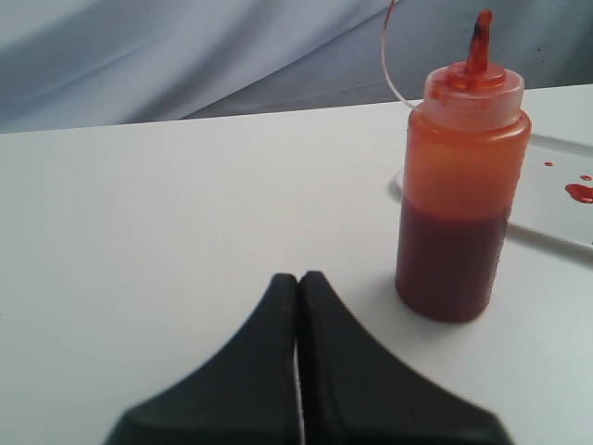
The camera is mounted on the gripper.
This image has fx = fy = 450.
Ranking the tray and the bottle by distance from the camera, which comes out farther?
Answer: The tray is further away.
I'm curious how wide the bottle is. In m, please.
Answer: About 0.071 m, judging by the image.
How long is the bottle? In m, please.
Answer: Roughly 0.194 m at its longest.
